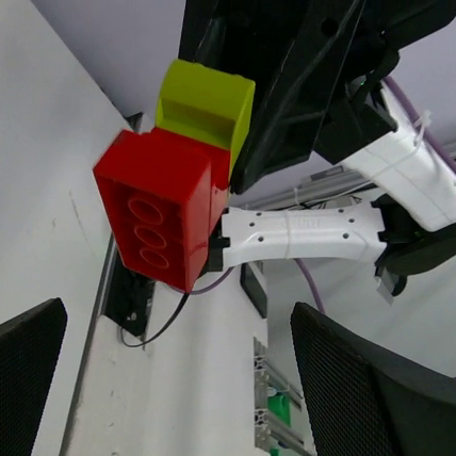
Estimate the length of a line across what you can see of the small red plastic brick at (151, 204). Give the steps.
Physical size ≈ 5.5 cm
Endpoints: (136, 271), (169, 133)
Size in the image = √((169 - 136)² + (271 - 133)²) = 142 px
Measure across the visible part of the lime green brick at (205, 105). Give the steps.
Physical size ≈ 2.4 cm
Endpoints: (192, 138), (220, 71)
Size in the image = √((220 - 192)² + (138 - 71)²) = 73 px
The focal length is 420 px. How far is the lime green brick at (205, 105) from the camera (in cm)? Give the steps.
Depth = focal length × physical size / size in the image = 420 × 2.4 / 73 = 13.8 cm
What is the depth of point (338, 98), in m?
0.288
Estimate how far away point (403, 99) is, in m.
0.362
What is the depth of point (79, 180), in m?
0.543
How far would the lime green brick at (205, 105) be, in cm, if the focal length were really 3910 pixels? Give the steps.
Depth = focal length × physical size / size in the image = 3910 × 2.4 / 73 = 128.5 cm
